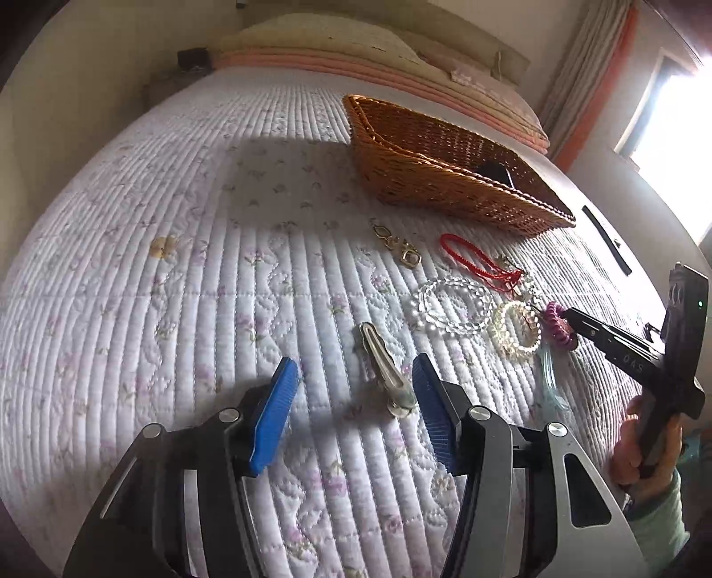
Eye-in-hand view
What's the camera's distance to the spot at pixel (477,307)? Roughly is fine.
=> 8 in
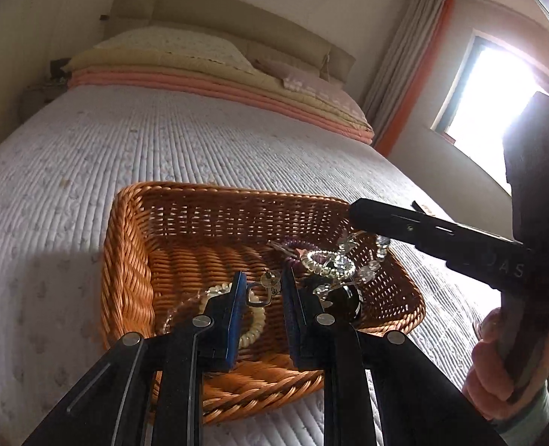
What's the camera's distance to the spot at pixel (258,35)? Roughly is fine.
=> 46 in
